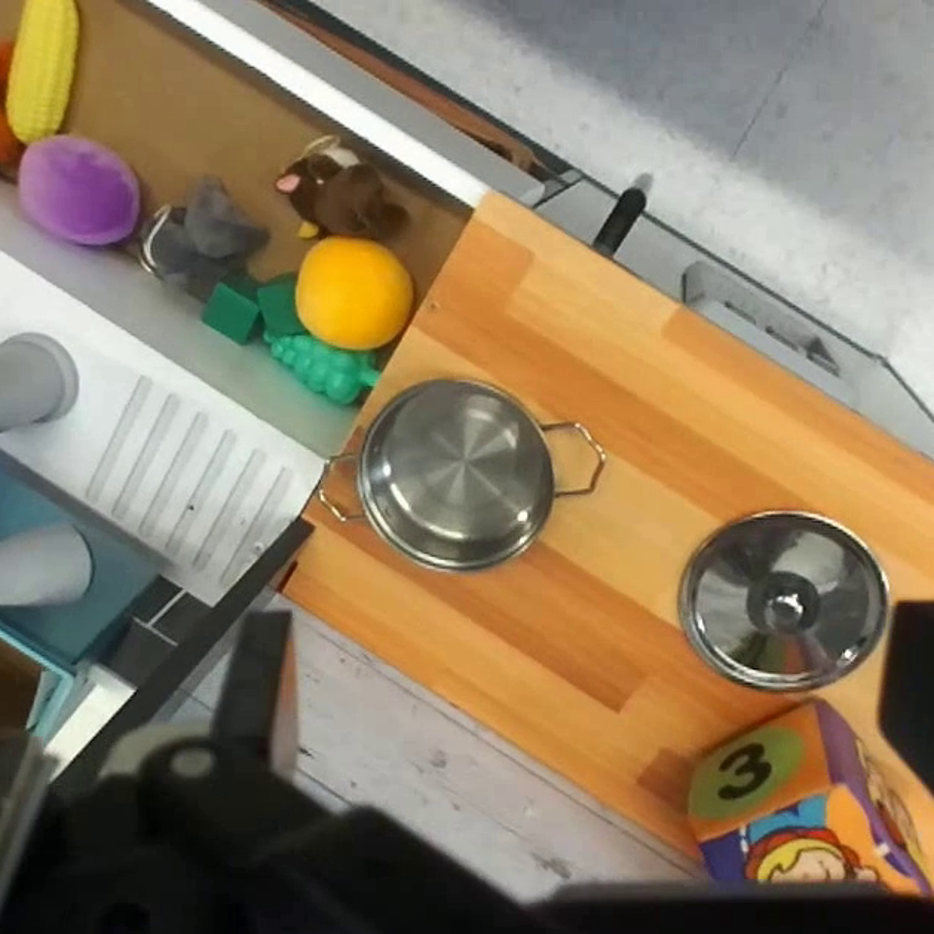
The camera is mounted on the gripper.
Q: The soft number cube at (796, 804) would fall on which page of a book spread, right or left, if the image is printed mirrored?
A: Left.
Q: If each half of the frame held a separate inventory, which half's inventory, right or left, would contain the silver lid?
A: Right.
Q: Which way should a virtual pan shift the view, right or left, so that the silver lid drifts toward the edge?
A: Left.
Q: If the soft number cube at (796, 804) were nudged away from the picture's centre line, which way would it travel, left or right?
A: Right.
